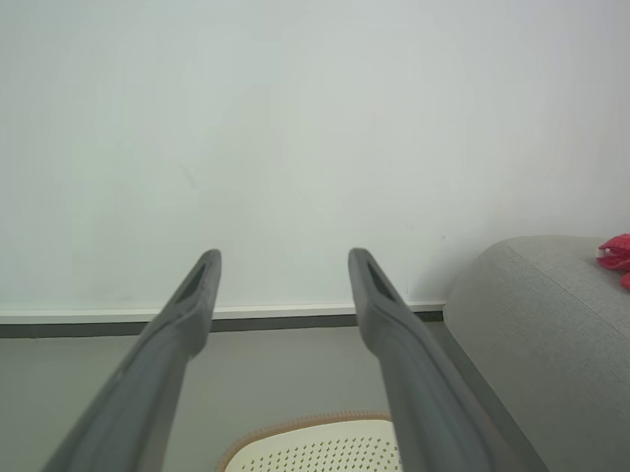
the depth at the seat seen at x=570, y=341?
19.2 in
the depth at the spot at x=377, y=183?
24.4 in
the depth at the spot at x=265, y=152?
20.6 in
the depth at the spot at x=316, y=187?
23.0 in
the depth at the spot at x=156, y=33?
15.4 in
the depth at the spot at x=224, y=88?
17.8 in
